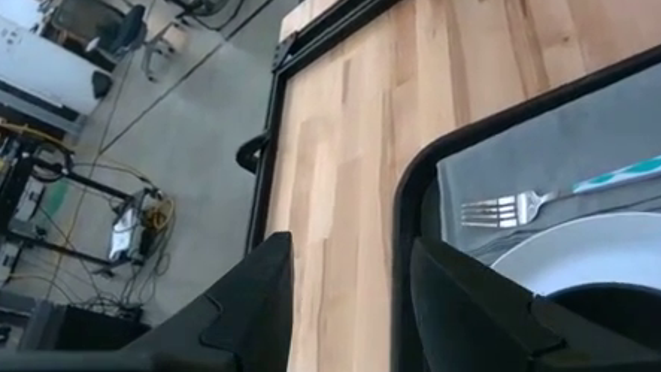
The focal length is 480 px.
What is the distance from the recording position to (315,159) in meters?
0.679

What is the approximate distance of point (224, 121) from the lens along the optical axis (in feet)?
10.247

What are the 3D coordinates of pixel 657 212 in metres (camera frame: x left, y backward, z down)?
(-0.216, -0.327, 0.018)

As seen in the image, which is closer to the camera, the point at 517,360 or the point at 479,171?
the point at 517,360

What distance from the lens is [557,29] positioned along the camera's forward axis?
0.462 meters

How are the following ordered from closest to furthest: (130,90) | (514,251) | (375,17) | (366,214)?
(514,251), (366,214), (375,17), (130,90)

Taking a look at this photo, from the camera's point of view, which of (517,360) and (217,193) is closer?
(517,360)

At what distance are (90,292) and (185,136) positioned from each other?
1268 mm

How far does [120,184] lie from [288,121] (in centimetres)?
350.9

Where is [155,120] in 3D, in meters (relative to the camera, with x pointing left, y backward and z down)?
(1.556, -4.210, -0.584)

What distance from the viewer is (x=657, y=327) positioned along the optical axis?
10.50 inches

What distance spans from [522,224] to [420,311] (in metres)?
0.329

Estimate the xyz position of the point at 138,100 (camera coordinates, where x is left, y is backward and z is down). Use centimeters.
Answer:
(194.2, -474.9, -85.7)

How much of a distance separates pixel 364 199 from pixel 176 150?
323.7 cm

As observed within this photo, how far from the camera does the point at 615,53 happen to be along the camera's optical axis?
40.9 cm

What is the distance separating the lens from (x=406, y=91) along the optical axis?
589mm

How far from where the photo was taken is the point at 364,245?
541mm

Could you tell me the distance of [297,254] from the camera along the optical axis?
62.4 cm

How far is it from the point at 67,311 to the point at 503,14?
270.2cm

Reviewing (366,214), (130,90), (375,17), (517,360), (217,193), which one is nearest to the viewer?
(517,360)

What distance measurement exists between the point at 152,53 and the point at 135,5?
600 millimetres

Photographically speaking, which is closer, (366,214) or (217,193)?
(366,214)

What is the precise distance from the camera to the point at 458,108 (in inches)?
20.37
